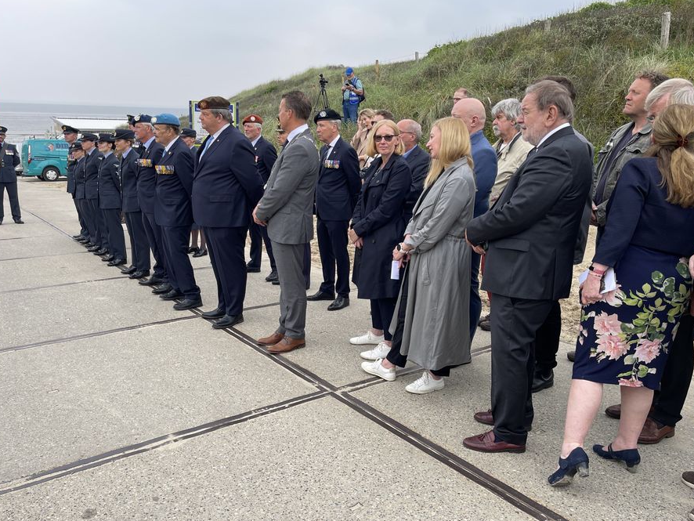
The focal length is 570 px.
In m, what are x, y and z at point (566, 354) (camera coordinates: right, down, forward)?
(1.73, 0.74, 4.50)

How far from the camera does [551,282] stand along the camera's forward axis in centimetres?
282

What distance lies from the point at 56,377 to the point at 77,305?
199 cm

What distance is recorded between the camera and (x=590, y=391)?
2.67 metres

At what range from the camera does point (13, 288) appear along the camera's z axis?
651cm

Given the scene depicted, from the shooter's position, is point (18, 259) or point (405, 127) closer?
point (405, 127)

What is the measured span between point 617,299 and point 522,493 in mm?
999

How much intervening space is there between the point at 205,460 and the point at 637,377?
7.06 feet

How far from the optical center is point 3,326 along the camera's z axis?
16.8 feet

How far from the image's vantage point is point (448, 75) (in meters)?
17.6

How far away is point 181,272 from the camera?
18.9 feet

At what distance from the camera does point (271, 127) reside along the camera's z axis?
22367mm

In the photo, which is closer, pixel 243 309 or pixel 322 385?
pixel 322 385

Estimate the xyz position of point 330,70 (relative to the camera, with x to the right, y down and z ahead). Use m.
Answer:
(-1.07, -12.02, 35.59)

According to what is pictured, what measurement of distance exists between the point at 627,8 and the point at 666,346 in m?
17.6

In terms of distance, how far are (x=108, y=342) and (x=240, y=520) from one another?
2753 mm

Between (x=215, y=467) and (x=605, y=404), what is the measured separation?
242 centimetres

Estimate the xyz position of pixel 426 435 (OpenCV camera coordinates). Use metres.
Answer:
(0.45, 0.98, 3.19)

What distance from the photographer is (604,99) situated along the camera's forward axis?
11.8 meters

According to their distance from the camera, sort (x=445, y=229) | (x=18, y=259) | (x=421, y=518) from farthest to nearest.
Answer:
(x=18, y=259) → (x=445, y=229) → (x=421, y=518)

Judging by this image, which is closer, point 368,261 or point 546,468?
point 546,468

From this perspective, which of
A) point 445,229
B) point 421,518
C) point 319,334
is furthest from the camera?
point 319,334

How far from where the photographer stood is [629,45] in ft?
45.1
